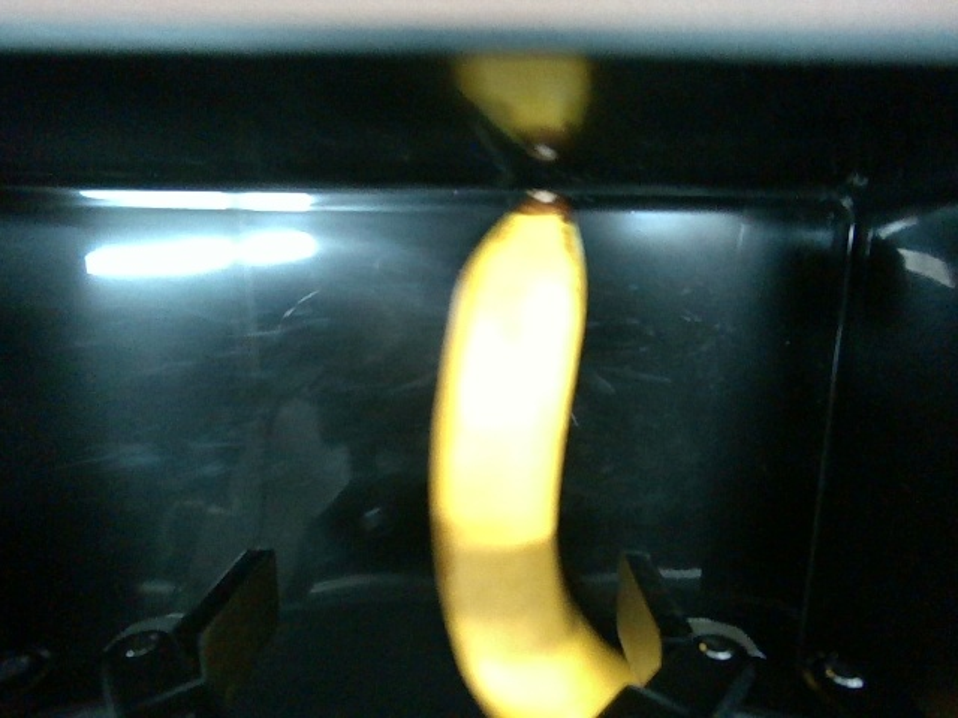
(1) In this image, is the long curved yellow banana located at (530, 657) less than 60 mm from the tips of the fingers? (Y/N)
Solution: Y
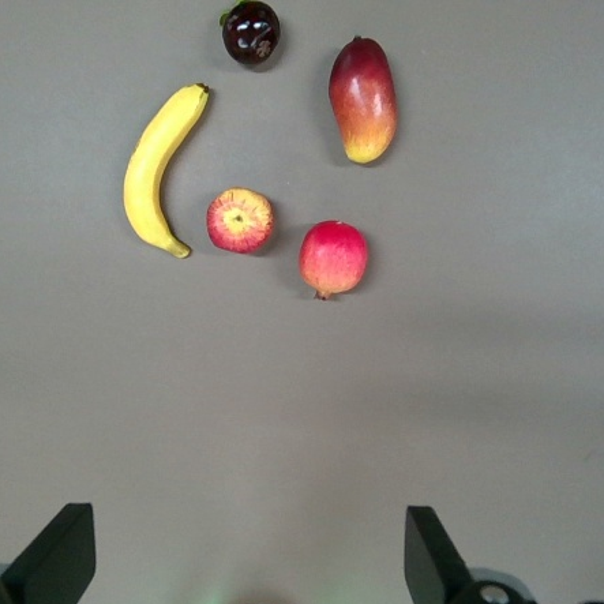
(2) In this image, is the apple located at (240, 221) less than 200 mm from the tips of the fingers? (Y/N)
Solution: N
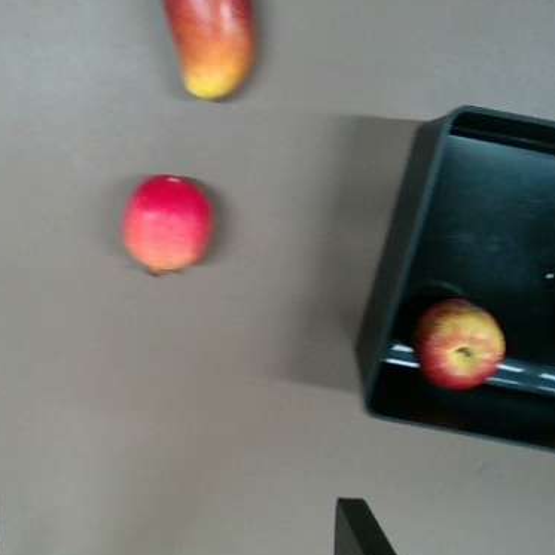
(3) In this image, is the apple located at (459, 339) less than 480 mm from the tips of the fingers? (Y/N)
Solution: Y
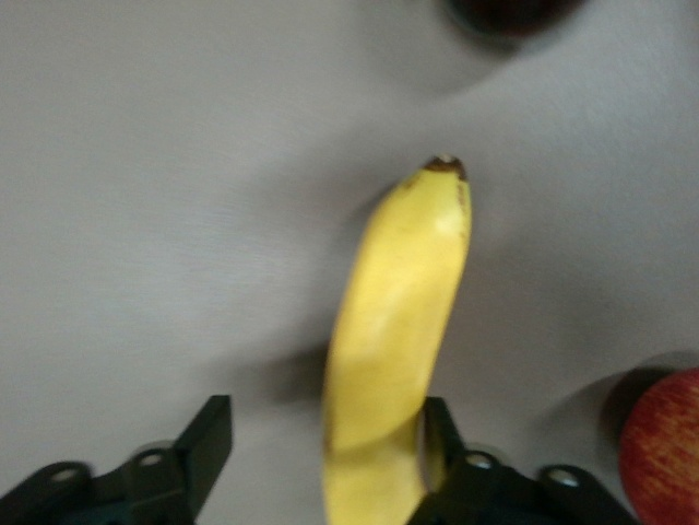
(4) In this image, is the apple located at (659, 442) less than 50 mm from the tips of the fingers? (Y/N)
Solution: N
